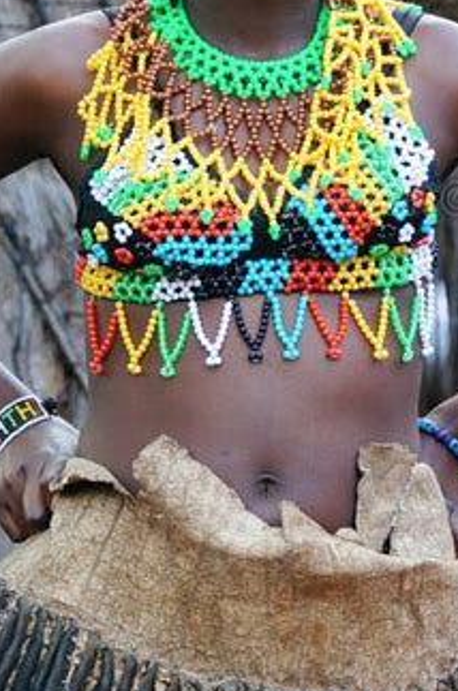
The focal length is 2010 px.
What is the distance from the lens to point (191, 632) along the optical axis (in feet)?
6.84

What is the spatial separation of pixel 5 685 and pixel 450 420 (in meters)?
0.62

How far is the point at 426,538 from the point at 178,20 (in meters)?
0.65

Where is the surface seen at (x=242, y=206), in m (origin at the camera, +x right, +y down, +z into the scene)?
(0.01, -0.15, 2.15)

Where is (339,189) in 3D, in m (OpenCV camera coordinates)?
(0.12, -0.17, 2.16)

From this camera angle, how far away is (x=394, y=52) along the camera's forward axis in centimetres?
226

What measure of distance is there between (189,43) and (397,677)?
2.39ft

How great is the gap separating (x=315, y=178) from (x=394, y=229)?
0.11 metres

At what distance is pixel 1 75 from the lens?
2281 millimetres

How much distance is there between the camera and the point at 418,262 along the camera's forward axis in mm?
2240

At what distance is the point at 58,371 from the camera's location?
3.48 m

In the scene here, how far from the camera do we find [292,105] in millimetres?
2221

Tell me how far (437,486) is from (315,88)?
457mm

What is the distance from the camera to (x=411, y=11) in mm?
2297

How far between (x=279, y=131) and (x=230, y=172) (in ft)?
0.27

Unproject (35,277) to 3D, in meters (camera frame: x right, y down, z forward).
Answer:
(-0.33, -0.12, 3.42)

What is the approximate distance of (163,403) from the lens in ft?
7.16

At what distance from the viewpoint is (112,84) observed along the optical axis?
2.23m
